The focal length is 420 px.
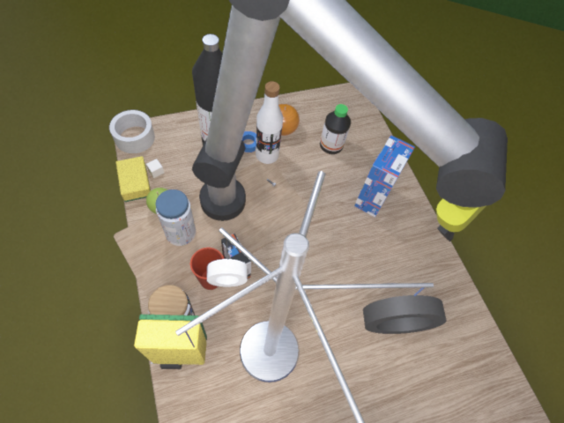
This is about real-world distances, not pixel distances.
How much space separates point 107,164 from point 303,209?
1452mm

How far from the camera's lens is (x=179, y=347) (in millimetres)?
438

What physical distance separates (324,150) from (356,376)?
0.551 metres

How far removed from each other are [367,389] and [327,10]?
2.223 feet

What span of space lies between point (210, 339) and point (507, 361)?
0.610m

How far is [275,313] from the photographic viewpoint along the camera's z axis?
559 mm

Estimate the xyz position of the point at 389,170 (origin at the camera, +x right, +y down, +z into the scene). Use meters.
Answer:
(0.221, -0.085, 0.862)

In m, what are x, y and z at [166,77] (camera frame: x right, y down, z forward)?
(-0.671, -0.778, 2.415)

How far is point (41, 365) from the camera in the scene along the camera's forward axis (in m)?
1.620

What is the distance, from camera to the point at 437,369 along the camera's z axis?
33.09 inches

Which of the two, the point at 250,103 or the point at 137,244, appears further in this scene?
the point at 137,244

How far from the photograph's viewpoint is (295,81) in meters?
2.478

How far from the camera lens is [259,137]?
0.981 metres

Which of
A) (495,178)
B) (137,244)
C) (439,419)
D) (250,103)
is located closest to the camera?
(495,178)

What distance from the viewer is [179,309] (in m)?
0.738

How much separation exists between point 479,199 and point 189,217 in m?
0.543

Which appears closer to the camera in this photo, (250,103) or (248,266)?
(250,103)

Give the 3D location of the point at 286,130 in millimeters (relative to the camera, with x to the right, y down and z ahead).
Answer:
(12, -205, 1060)

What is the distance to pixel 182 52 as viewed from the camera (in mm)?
2525

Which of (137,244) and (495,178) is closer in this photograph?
(495,178)

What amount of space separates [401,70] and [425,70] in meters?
2.364

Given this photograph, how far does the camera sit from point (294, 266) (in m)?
0.407

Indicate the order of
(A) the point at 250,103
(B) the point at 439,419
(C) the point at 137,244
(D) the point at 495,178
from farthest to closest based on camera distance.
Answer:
(C) the point at 137,244 > (B) the point at 439,419 > (A) the point at 250,103 > (D) the point at 495,178
